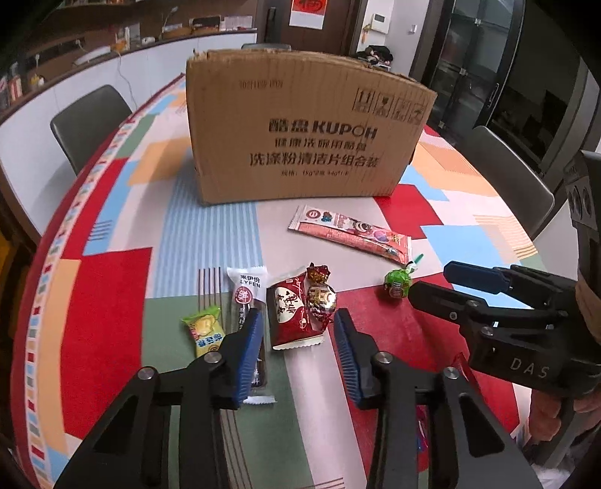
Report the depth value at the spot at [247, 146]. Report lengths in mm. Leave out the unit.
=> 181
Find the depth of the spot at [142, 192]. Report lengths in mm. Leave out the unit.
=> 234
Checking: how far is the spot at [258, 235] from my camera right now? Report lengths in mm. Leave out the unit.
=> 215
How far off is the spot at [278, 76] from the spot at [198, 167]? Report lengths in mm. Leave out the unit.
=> 106
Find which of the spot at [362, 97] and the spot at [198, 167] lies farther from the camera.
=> spot at [198, 167]
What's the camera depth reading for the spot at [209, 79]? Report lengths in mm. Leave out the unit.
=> 123
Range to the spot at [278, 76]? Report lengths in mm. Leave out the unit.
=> 133
